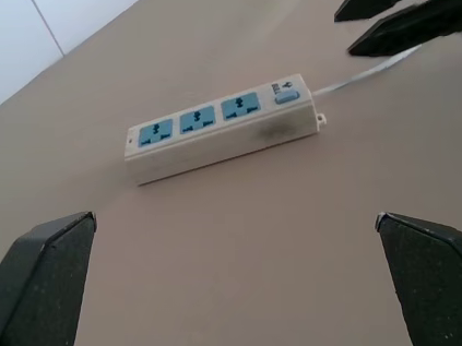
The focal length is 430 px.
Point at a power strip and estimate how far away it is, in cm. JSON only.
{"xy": [265, 116], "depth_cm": 37.7}
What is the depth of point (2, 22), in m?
0.715
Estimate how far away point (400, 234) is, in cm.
9.5
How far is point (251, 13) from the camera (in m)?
0.646
